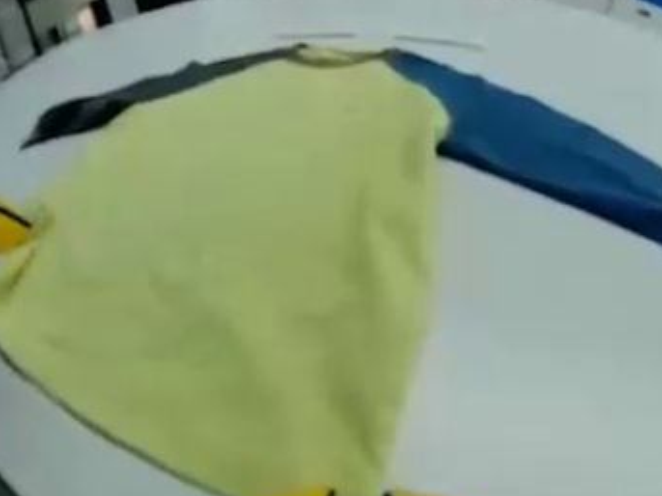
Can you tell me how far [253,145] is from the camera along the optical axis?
0.275 meters

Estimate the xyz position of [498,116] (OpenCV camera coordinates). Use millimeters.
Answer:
(131, -108, 294)

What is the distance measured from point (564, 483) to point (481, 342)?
0.221 ft

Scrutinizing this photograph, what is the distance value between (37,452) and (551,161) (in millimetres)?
356

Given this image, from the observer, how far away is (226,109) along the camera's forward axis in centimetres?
32.5

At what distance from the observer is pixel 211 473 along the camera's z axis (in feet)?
0.443

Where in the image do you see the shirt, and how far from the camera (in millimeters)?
[257, 267], 201 millimeters

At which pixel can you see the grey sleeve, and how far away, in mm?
(132, 93), 440 mm

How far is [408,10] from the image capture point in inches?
23.76

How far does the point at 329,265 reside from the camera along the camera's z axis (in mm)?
194

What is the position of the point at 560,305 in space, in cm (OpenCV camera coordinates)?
(10.3, 2.4, 16.0)

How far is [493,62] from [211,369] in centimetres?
42.3

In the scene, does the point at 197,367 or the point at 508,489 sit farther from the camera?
the point at 197,367

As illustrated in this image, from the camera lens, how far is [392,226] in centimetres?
20.4

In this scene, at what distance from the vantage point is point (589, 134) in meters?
0.277

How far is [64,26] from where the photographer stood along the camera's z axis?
3.577 meters

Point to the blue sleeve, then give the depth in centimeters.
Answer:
[597, 180], 23.2 centimeters

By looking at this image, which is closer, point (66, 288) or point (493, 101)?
point (66, 288)

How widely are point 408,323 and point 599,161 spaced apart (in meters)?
0.208

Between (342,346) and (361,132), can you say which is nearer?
(342,346)
